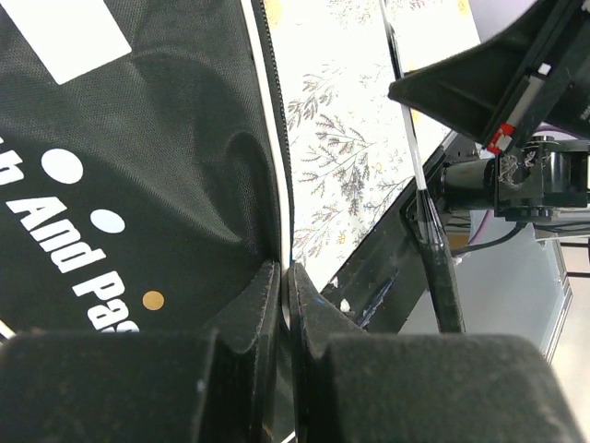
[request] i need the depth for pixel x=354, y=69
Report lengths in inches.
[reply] Around 14.4 in
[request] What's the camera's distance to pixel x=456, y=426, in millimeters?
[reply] Around 29 mm
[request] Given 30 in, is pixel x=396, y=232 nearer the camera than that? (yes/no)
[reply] Yes
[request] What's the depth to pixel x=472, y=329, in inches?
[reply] Around 20.8 in
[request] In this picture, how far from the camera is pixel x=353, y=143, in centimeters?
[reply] Around 36.6 cm
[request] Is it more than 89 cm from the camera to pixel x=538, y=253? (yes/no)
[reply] No
